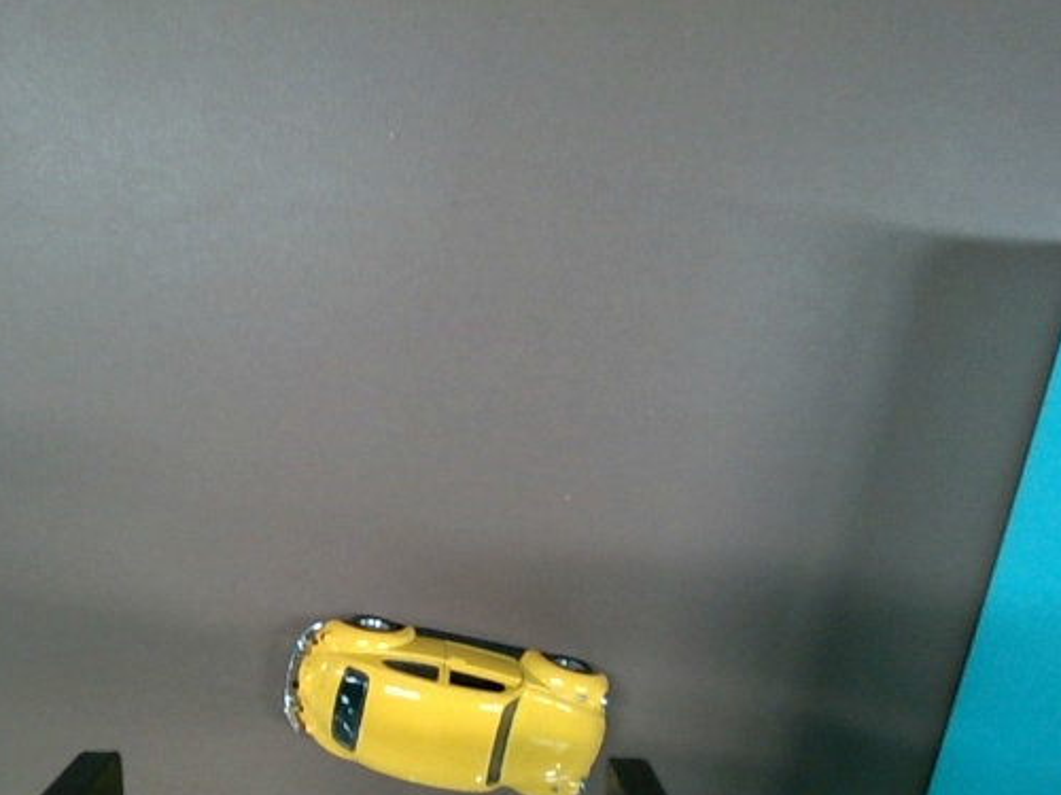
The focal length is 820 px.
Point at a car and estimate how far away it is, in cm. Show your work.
Pixel: (444, 709)
Edges: (429, 787), (459, 639)
Size in the image = √((459 − 429)² + (787 − 639)²) = 151 px
Actual size ≈ 4.9 cm
Distance = focal length × actual size / size in the image = 820 × 4.9 / 151 = 26.6 cm
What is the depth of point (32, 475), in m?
0.287
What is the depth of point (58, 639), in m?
0.295
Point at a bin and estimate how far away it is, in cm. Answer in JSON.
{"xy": [1023, 730], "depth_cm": 24.9}
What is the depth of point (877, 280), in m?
0.271
